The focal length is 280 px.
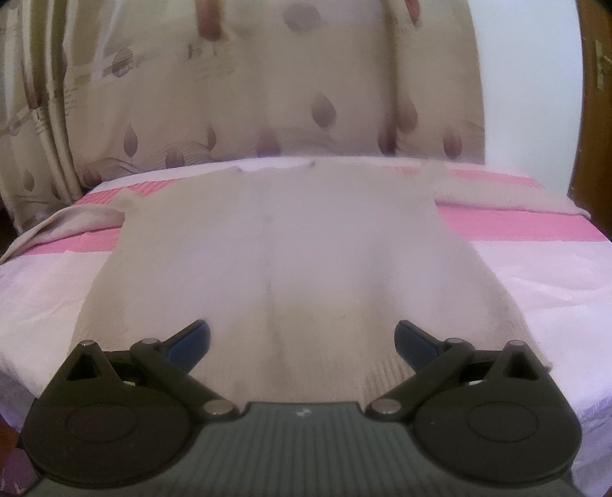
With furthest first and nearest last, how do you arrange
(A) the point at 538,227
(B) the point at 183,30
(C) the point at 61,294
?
(B) the point at 183,30, (A) the point at 538,227, (C) the point at 61,294

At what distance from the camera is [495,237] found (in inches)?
14.86

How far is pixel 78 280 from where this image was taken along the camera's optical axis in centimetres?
33.4

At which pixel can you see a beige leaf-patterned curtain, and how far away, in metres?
(268,96), 0.570 metres

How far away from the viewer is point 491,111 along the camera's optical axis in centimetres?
53.8

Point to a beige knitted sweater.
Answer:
(291, 245)

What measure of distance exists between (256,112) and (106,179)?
0.483 metres

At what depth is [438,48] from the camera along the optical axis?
0.445 meters

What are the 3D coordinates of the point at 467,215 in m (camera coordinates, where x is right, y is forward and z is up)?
(0.285, 0.436, 0.067)

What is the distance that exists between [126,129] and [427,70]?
0.746 metres

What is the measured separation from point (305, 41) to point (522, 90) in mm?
562

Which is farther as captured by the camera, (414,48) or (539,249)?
(414,48)

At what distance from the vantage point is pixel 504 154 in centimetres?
60.5

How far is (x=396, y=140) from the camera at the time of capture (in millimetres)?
612

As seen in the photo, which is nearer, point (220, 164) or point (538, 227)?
point (538, 227)

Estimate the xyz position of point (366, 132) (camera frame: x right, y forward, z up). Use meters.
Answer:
(0.146, 0.613, 0.282)

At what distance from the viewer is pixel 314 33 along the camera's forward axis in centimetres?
47.4

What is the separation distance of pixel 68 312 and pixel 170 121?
0.516 metres

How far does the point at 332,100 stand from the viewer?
57.3 centimetres
